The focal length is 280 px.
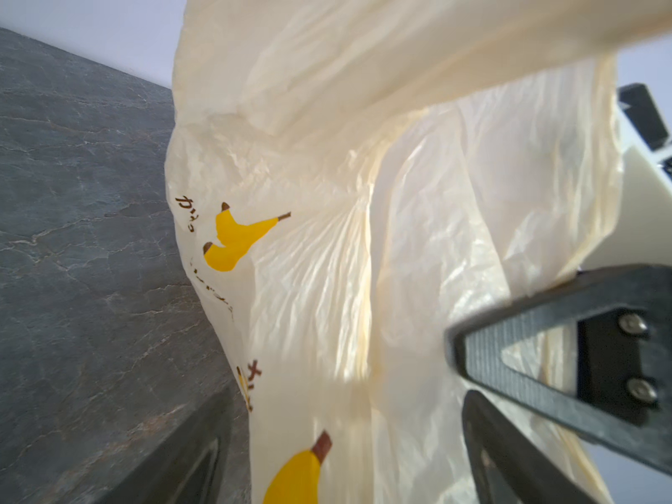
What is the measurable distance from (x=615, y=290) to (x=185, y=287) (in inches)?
12.21

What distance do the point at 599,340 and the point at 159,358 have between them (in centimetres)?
28.4

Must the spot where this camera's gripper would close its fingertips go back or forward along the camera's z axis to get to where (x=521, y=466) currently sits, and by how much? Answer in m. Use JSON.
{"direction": "back", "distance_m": 0.031}

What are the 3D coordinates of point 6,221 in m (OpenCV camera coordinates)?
(-0.252, -0.022, 0.220)

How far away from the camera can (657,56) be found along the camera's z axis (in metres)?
0.449

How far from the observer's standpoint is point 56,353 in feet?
0.660

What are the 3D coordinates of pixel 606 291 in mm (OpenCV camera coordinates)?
(92, 12, 95)

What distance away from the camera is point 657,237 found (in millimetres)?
114

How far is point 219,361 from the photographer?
0.885ft

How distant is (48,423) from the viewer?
0.600 ft

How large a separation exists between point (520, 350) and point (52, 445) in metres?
0.265

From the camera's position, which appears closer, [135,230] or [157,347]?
[157,347]

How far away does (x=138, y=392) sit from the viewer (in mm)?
219

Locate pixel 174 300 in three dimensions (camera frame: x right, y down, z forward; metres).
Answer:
(-0.153, 0.042, 0.271)

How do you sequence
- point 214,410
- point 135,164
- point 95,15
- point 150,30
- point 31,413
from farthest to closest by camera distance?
point 150,30 > point 95,15 > point 135,164 > point 31,413 > point 214,410

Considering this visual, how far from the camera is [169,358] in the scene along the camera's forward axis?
244mm

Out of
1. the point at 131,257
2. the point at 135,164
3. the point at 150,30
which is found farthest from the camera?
the point at 150,30

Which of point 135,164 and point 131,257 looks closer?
point 131,257

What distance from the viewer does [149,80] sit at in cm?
40.6

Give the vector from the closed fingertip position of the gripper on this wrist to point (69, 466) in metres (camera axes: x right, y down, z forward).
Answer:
(-0.166, 0.074, 0.084)

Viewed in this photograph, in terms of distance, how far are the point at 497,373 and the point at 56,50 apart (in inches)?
20.03

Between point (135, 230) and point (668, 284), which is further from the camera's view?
point (135, 230)

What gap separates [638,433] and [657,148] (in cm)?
10.6

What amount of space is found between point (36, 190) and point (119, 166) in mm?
76

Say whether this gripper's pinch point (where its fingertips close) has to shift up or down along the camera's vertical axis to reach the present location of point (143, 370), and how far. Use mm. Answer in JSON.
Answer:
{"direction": "down", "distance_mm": 38}

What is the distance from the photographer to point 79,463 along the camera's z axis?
0.599ft

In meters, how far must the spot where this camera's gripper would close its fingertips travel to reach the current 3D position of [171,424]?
0.195
